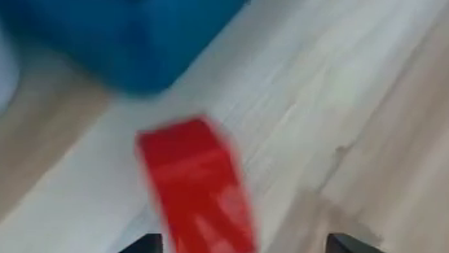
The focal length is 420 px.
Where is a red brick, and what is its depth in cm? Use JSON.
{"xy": [198, 196], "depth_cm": 14.7}
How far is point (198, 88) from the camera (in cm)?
19.8
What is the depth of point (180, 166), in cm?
14.3
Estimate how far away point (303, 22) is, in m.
0.211
